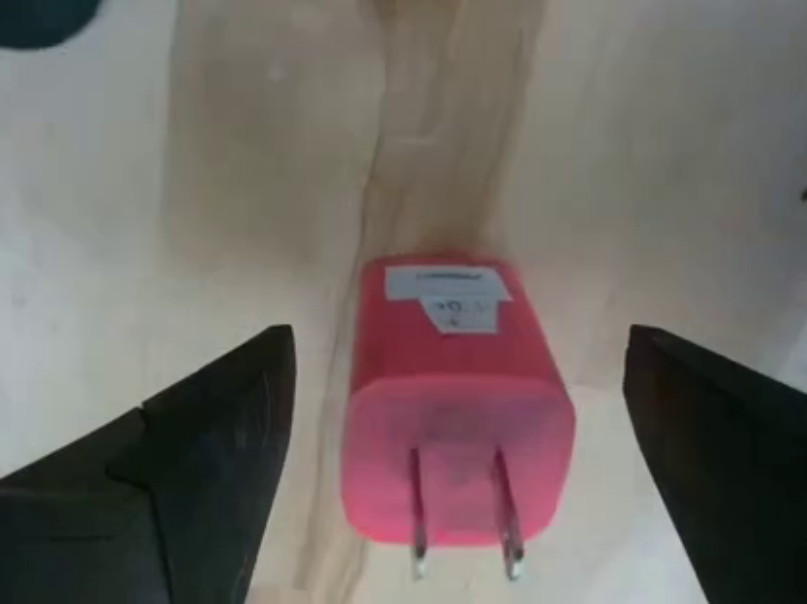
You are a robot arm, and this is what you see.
Question: Width across the red plug-in charger block, please. Measure in cm.
Answer: Maybe 3.2 cm.

Question: Sanity check: how long is the red plug-in charger block really? Measure in cm.
Answer: Best guess, 4.8 cm.

Question: Find the depth of the red plug-in charger block. Measure in cm.
Answer: The camera is 8.9 cm from the red plug-in charger block.

